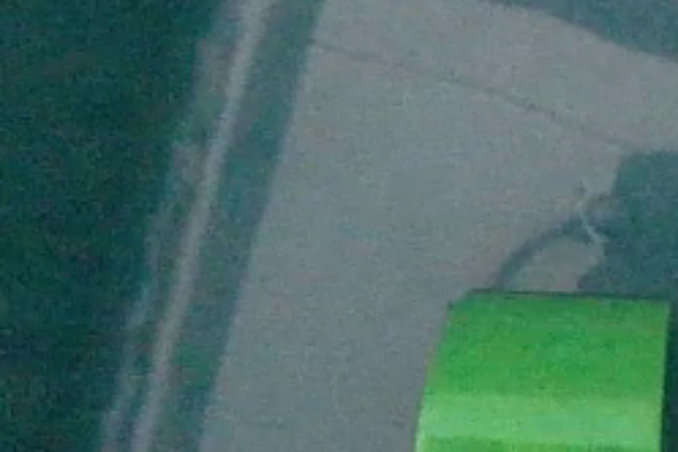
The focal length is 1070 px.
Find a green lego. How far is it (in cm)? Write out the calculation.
Pixel: (545, 431)
Edge pixels: (418, 428), (663, 437)
Size in the image = sqrt((663 - 418)^2 + (437 - 428)^2) = 245 px
True size ≈ 3.1 cm
Depth = focal length * true size / size in the image = 1070 * 3.1 / 245 = 13.5 cm
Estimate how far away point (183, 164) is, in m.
0.17
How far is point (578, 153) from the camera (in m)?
0.17
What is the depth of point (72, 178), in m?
0.15
